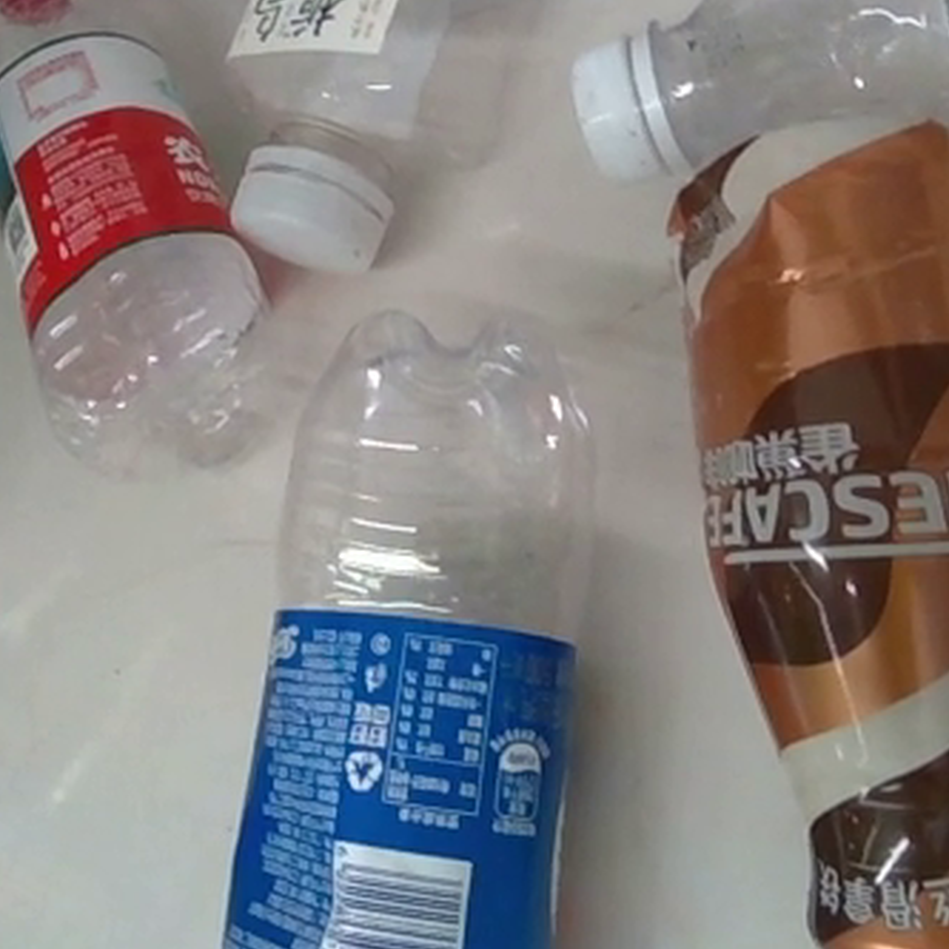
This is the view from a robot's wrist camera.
Q: Would a gripper nudging the brown Nescafe bottle at pixel column 853, row 542 straight to the image's closest side edge push it left or right?
A: right
Q: Rejecting the object shown lower in the frame, which of the blue-labelled bottle at pixel column 414, row 736 or the brown Nescafe bottle at pixel column 853, row 542 would be chosen?
A: the brown Nescafe bottle
Q: In a swap of the brown Nescafe bottle at pixel column 853, row 542 and the blue-labelled bottle at pixel column 414, row 736, is the blue-labelled bottle at pixel column 414, row 736's trip across the image toward the right or left?
A: right
Q: Scrolling through this picture from its upper end, which of the brown Nescafe bottle at pixel column 853, row 542 or the blue-labelled bottle at pixel column 414, row 736 do you come across first?
A: the brown Nescafe bottle
